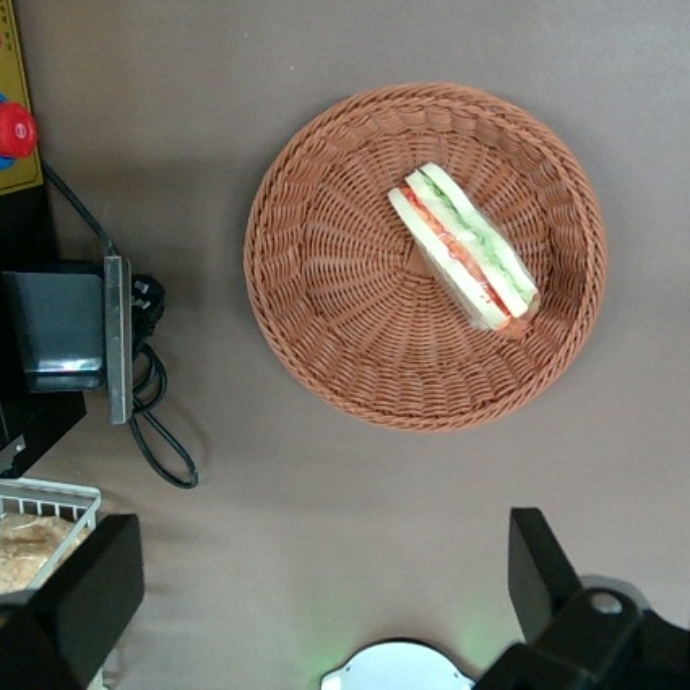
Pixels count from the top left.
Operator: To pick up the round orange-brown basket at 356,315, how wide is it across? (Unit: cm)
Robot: Close to 28.8 centimeters.
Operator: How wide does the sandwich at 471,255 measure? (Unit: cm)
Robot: Close to 5.4 centimeters.
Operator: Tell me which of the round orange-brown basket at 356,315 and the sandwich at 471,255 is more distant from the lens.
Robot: The round orange-brown basket is the farther one.
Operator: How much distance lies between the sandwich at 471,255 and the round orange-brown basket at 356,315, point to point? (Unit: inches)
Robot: Approximately 5.8 inches.
